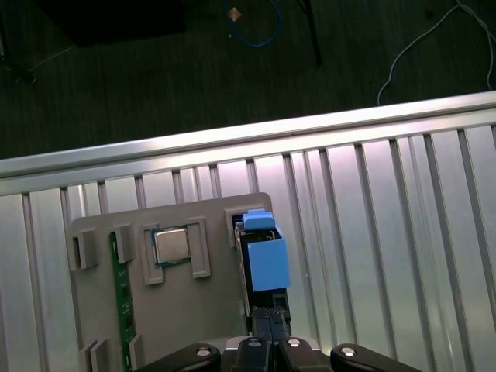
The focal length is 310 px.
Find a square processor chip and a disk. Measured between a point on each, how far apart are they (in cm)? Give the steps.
Square processor chip: at (171, 246), depth ≈ 30.3 cm
Disk: at (263, 260), depth ≈ 16.4 cm
Offset across the image ≈ 8.6 cm
Depth offset = 30.3 - 16.4 = 13.9 cm
Distance = √(offset across the image² + depth offset²) = √(8.6² + 13.9²) = 16.3 cm
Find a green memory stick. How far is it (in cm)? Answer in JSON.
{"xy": [121, 303], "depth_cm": 28.7}
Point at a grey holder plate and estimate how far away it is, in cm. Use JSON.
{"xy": [194, 317], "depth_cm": 30.9}
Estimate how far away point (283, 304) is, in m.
0.170
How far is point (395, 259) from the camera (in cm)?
32.7
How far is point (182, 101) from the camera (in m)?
1.146
